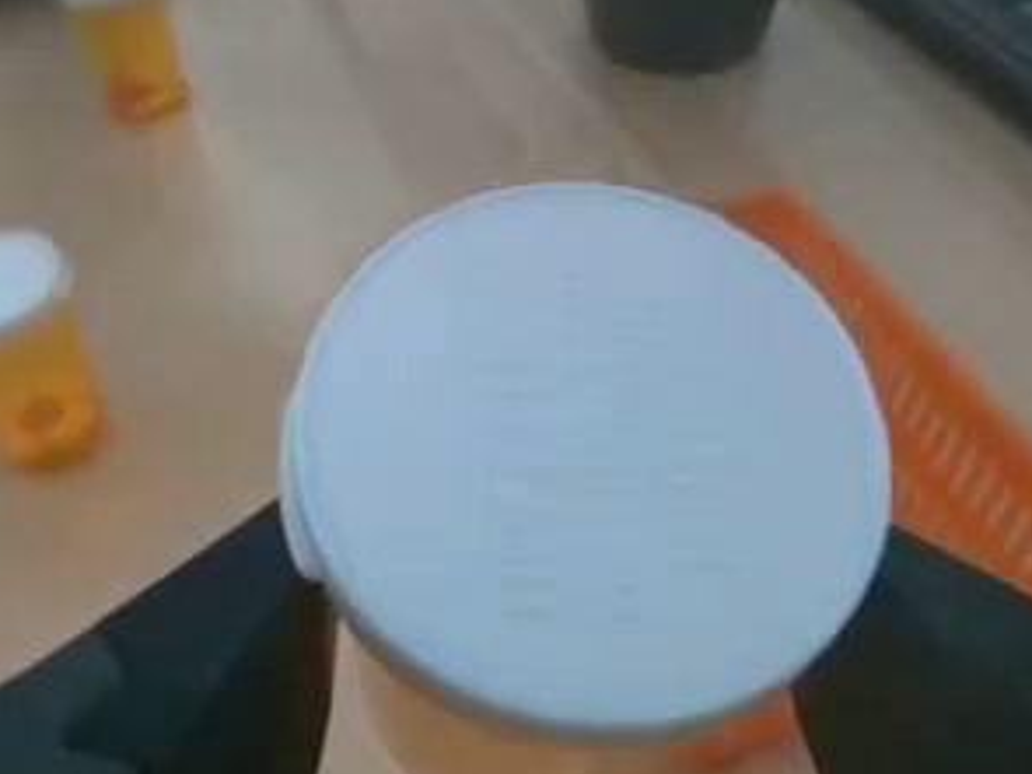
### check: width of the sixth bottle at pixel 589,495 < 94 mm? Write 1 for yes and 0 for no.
1

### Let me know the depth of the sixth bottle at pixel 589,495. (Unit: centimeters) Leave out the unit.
8.4

